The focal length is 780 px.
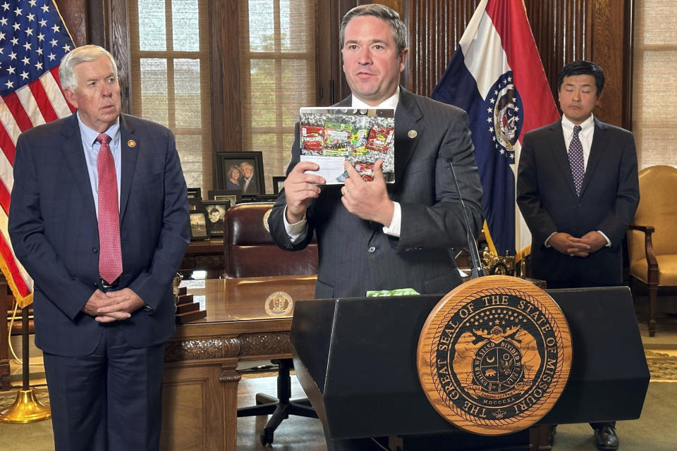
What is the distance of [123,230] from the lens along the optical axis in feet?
7.91

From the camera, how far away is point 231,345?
264 centimetres

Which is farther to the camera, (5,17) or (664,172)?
(664,172)

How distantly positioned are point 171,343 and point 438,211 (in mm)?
1412

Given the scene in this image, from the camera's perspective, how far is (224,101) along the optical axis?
6.14 metres

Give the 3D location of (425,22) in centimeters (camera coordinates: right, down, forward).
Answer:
(67, -155, 594)

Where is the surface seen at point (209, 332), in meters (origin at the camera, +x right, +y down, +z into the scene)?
(-0.44, 0.36, 2.63)

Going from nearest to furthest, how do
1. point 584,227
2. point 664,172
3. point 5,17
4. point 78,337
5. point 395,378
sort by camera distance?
point 395,378 → point 78,337 → point 584,227 → point 5,17 → point 664,172

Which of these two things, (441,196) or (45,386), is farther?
(45,386)

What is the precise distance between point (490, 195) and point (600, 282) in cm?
119

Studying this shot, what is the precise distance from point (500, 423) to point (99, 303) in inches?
63.9

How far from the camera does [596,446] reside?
3379 mm

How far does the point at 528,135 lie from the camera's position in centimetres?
374

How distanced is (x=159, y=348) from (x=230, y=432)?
1.48 feet

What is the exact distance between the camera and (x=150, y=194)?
2459 mm

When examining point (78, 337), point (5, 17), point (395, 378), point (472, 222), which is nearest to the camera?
point (395, 378)

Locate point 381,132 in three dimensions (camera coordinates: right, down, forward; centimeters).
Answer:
(7, -16, 130)

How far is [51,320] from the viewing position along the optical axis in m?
2.36

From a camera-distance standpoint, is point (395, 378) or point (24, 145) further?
point (24, 145)

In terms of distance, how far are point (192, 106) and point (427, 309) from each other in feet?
17.6

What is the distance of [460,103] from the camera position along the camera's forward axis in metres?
4.60

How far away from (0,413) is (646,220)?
4.70 meters

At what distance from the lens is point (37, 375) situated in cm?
470
